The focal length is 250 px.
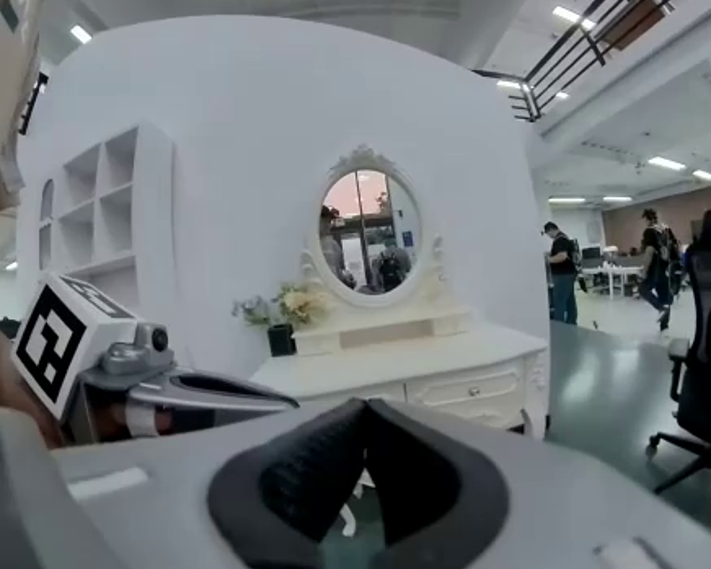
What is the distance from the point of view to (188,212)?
1099 mm

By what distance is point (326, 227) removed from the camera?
1112 mm

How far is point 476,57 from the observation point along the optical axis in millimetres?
3101

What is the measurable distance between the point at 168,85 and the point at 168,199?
32.30 inches

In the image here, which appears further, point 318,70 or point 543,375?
point 318,70

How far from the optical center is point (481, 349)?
75.7cm

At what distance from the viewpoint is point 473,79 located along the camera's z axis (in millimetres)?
1080

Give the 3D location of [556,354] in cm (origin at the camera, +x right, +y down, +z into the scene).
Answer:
(209.8, 75.5, 209.2)

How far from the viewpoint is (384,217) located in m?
1.116

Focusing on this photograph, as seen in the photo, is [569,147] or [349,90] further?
[569,147]

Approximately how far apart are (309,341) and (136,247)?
2.848 feet

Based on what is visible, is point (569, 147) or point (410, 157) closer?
point (410, 157)

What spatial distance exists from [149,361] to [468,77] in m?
1.757

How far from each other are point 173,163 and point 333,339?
1.264 metres

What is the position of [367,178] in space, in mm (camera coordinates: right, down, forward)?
(56, -501, 1100)

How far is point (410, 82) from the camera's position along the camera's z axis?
3.524 ft

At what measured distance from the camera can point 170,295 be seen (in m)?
1.071
